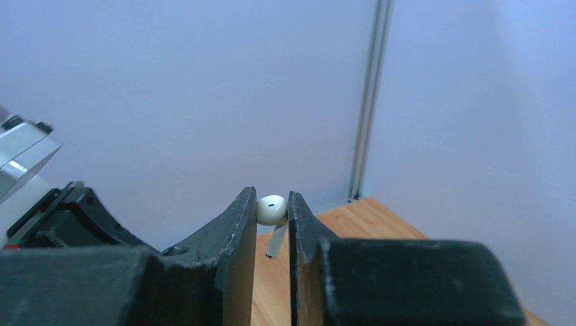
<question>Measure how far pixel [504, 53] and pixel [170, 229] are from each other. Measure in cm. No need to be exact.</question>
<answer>75</answer>
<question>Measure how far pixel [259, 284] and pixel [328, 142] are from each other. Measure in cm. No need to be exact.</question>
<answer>74</answer>
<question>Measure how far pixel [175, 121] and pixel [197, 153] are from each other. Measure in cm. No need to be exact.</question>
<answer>8</answer>
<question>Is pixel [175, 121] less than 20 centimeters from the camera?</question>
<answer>No</answer>
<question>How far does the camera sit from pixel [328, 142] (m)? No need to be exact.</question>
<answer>0.79</answer>
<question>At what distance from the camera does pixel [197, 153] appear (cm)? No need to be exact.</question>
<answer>62</answer>
